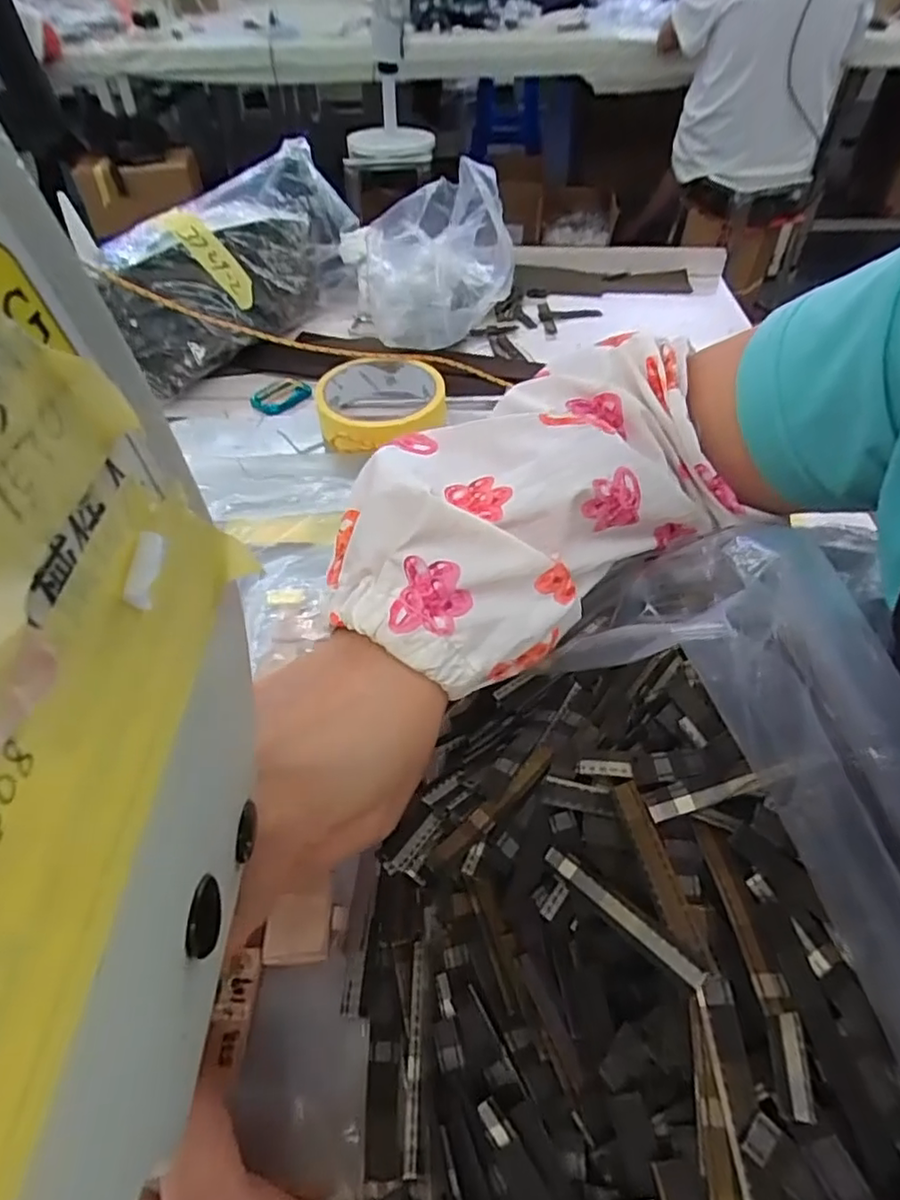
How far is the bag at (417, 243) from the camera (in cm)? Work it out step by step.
Opposite edges: (359, 315), (503, 221)
Actual size ≈ 13.7 cm
Size in the image = √((503 - 359)² + (315 - 221)²) = 172 px
Focal length ≈ 630 px
Distance = focal length · actual size / size in the image = 630 · 13.7 / 172 = 50.2 cm
